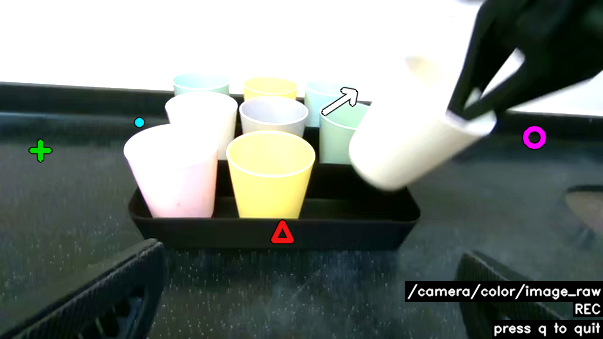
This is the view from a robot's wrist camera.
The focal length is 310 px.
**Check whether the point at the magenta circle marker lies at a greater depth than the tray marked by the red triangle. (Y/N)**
Y

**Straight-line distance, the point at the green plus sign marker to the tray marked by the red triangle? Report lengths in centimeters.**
34.7

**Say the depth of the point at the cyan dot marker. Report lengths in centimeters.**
46.4

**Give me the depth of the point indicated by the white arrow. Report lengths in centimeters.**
40.8

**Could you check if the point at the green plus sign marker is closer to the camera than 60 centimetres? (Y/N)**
Y

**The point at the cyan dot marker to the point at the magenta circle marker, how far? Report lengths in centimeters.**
66.4

